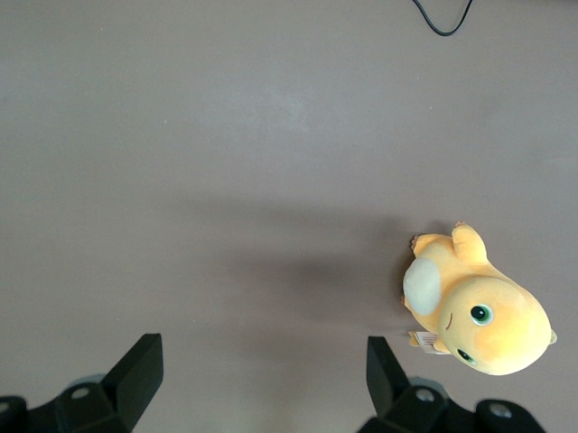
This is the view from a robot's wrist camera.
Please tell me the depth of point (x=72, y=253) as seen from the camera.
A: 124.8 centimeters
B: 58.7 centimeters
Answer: B
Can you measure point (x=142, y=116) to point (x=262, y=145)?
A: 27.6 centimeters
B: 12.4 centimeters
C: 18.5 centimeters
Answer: C
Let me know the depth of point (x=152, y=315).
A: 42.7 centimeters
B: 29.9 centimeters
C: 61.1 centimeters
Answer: C
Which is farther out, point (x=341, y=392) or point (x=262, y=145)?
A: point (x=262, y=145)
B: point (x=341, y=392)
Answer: B
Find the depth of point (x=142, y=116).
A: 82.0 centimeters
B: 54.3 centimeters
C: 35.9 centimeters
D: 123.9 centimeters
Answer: B
